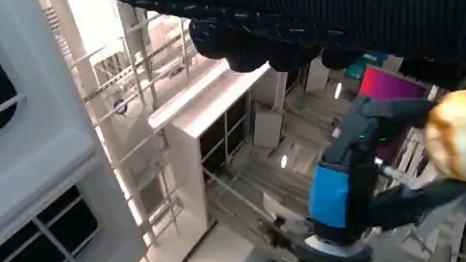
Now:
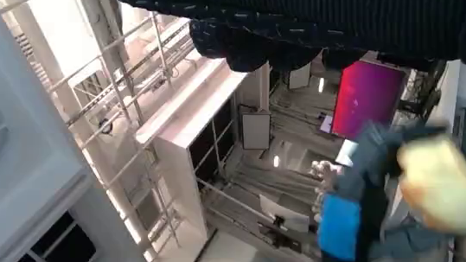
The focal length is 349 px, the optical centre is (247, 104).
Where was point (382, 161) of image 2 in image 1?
moved
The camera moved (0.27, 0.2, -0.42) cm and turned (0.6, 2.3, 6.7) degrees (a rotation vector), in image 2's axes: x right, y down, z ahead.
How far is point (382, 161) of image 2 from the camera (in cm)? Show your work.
Same point in image 1: it moved, so can't triangulate
Depth ≈ 26.4 cm
